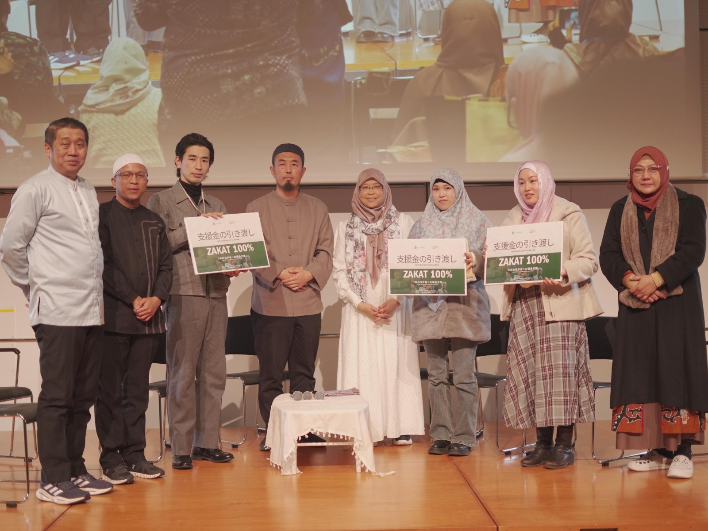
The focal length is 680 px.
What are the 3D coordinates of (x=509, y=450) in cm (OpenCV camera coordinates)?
(95, 113, 416)

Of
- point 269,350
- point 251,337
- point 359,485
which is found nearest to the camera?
point 359,485

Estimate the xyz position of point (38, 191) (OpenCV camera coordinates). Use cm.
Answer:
(-149, -35, 321)

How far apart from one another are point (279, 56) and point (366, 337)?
2.32 metres

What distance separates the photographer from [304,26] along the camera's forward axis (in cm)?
517

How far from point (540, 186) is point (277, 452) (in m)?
2.06

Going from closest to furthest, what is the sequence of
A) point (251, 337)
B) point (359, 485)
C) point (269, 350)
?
1. point (359, 485)
2. point (269, 350)
3. point (251, 337)

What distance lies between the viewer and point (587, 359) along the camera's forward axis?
372cm

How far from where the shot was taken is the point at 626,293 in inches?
142

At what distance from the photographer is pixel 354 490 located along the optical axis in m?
3.37

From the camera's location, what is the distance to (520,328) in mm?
3801

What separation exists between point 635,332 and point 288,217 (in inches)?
83.0

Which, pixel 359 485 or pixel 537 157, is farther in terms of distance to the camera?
pixel 537 157

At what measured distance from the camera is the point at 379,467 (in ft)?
12.5

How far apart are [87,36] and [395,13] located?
2341 millimetres

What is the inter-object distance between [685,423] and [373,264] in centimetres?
195

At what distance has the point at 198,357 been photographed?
3908mm

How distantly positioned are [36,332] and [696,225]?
3.32 metres

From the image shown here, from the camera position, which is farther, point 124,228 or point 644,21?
point 644,21

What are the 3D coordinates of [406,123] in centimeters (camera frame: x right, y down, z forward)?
(40, -109, 520)

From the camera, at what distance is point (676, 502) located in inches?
122

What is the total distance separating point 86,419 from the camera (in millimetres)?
3441

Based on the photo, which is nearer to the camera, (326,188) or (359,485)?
(359,485)
